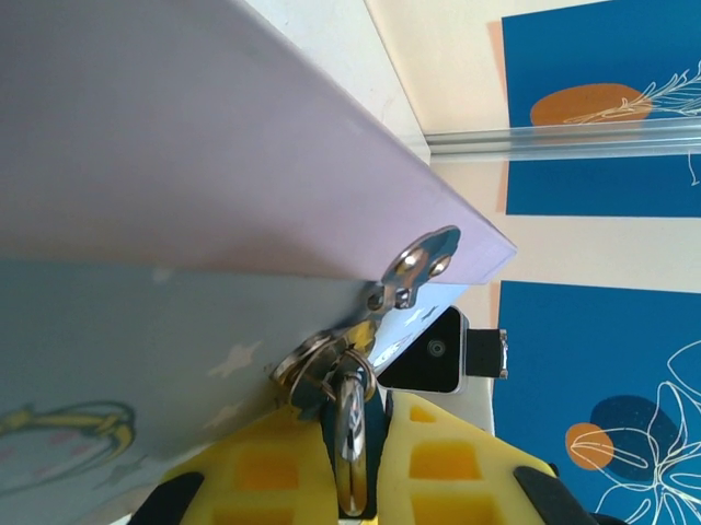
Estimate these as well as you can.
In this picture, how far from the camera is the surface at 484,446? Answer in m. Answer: About 0.069 m
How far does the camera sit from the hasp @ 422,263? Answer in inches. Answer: About 3.6 in
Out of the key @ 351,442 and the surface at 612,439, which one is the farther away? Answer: The surface at 612,439
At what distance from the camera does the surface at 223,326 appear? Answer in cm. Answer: About 6.2 cm
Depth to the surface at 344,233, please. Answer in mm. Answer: About 68 mm
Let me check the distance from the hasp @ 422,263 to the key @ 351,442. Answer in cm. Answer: About 4.0 cm
